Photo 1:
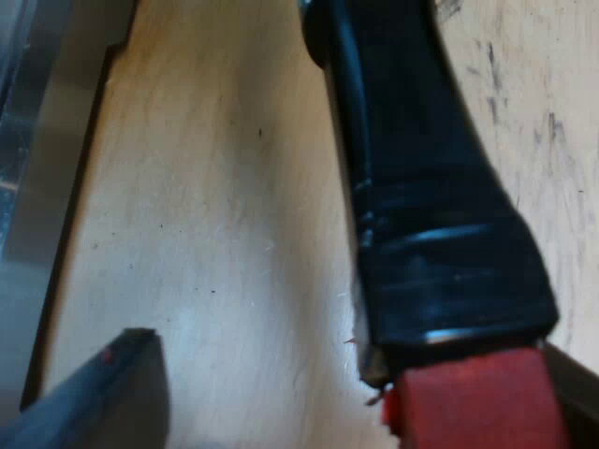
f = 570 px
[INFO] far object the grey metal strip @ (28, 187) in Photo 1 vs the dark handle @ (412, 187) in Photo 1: the grey metal strip
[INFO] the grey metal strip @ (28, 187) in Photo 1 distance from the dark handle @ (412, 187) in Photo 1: 16.6 cm
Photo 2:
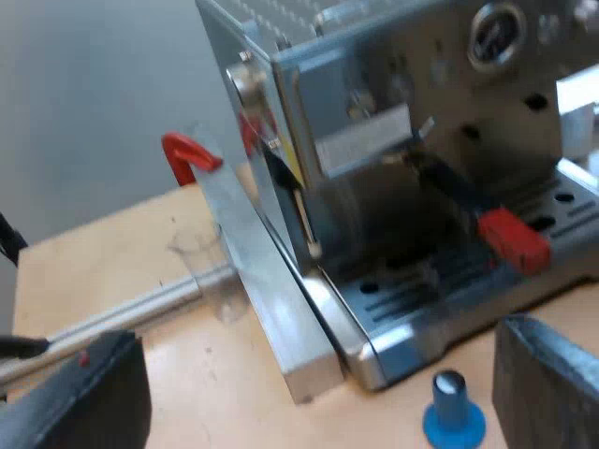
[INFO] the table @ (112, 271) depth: 74.5 cm
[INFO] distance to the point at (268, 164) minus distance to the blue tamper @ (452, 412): 7.5 cm
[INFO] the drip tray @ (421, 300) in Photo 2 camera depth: 51.9 cm
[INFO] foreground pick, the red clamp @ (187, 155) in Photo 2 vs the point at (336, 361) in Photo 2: the point at (336, 361) in Photo 2
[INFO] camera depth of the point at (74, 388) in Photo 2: 9.1 cm
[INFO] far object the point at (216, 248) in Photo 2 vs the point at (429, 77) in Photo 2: the point at (216, 248) in Photo 2
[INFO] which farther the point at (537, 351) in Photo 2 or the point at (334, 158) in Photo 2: the point at (334, 158) in Photo 2
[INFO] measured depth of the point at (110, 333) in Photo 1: 23.3 cm
